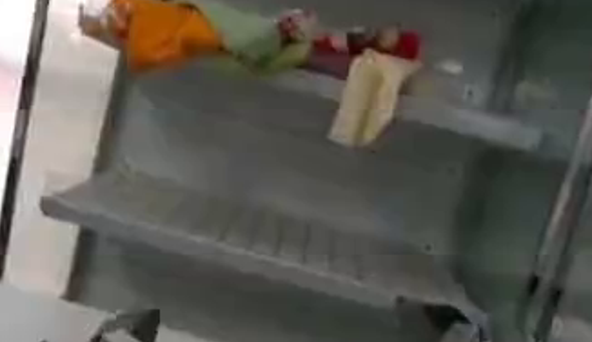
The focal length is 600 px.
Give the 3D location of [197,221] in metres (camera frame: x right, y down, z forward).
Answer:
(-0.214, 0.107, 1.284)

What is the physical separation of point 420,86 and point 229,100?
19.34 inches

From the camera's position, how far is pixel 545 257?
40.59 inches

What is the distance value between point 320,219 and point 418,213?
0.797ft

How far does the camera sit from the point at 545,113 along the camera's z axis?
1363 millimetres

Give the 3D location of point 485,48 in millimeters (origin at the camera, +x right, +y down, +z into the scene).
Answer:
(452, -292, 1467)

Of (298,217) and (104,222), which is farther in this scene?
(298,217)

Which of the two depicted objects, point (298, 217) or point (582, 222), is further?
point (298, 217)

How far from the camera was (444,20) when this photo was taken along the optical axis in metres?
1.463

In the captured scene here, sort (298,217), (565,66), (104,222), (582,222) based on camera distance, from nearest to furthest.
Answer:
(582,222)
(104,222)
(565,66)
(298,217)

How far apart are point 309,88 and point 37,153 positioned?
2.500 feet

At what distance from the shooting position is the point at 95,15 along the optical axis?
1.132 metres

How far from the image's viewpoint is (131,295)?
1.542m

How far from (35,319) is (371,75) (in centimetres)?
74.0

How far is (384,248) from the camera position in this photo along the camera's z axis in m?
1.438

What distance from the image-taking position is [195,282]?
1.532 m

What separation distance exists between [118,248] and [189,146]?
0.323 m

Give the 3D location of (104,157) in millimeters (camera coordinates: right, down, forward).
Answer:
(-493, -35, 1527)

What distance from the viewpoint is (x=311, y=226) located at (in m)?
1.463

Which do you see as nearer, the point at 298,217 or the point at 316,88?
the point at 316,88

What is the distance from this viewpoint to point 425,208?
4.927ft

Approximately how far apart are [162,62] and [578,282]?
109.3cm

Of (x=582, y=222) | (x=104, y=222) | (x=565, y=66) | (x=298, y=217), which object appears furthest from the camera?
(x=298, y=217)
